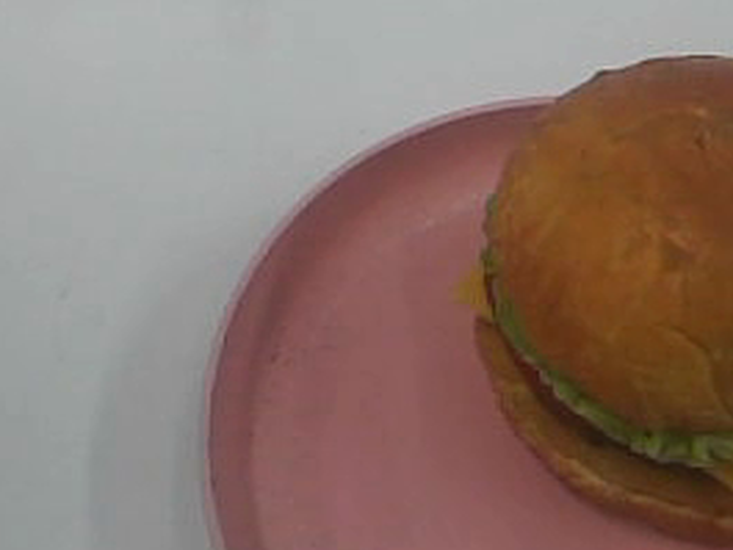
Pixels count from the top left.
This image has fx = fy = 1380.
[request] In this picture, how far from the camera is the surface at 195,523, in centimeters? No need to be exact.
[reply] 38 centimeters
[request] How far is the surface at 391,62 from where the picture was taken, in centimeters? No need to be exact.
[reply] 47 centimeters
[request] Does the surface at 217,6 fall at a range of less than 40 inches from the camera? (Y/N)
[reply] Y
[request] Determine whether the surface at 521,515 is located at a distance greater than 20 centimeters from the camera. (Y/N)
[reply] Y
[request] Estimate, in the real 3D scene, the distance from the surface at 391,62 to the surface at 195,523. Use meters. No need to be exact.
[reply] 0.18 meters
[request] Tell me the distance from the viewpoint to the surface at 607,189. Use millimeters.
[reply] 320 millimeters
